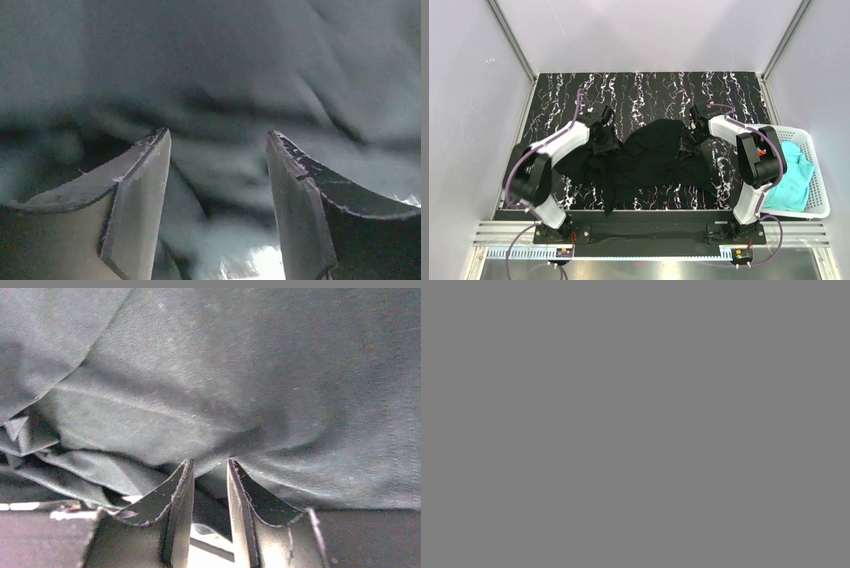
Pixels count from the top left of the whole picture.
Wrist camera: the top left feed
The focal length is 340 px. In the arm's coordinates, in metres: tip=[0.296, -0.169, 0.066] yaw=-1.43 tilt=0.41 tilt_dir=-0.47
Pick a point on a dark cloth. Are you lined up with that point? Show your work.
Dark cloth: at (160, 15)
Where the gripper would land: (194, 79)
Offset right in the image ≈ -0.017 m
Offset up in the image ≈ 0.040 m
Image right, in the arm's axes = (cos(yaw), sin(yaw)) = (cos(-1.43), sin(-1.43)) = (0.140, -0.990)
Image up, in the arm's axes = (-sin(yaw), cos(yaw)) = (0.990, 0.140)
Move = offset right × image right + offset up × image up = -0.017 × (0.140, -0.990) + 0.040 × (0.990, 0.140) = (0.037, 0.022) m
Target = tip + move = (0.296, -0.169) + (0.037, 0.022) = (0.333, -0.147) m
Distance to move = √(0.037² + 0.022²) = 0.043 m
Lined up (within 0.02 m)? 0.043 ≥ 0.02, so no
